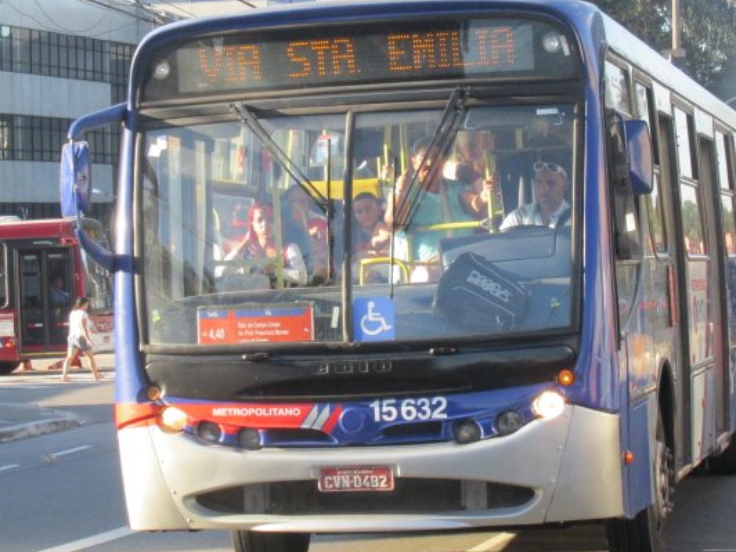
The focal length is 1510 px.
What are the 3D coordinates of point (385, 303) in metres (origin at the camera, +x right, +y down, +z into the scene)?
(0.08, 0.13, 6.95)

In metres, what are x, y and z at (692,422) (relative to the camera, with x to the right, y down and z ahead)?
(2.02, 0.91, 9.39)

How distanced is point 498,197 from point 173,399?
5.92 ft

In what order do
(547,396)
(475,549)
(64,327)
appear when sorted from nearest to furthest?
(547,396)
(475,549)
(64,327)

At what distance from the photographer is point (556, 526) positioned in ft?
24.1

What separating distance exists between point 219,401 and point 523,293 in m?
1.50

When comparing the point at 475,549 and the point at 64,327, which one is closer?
the point at 475,549

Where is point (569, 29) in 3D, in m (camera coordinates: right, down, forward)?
(0.95, -1.16, 7.09)

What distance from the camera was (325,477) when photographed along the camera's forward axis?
6.85 meters

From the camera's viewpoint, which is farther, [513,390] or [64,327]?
[64,327]

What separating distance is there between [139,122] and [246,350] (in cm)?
134

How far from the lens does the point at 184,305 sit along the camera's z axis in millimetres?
7307

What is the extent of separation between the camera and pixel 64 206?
738 cm

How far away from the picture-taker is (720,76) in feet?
190

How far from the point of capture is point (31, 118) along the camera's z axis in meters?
55.8

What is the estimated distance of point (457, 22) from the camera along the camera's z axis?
283 inches

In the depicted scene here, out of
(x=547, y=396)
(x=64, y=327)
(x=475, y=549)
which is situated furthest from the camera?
(x=64, y=327)

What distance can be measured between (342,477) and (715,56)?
52522 millimetres

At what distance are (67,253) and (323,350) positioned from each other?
25739 mm

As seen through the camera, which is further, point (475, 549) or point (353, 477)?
point (475, 549)

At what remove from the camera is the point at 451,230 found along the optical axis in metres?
7.02

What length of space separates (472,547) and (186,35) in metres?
3.60

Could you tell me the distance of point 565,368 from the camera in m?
6.75
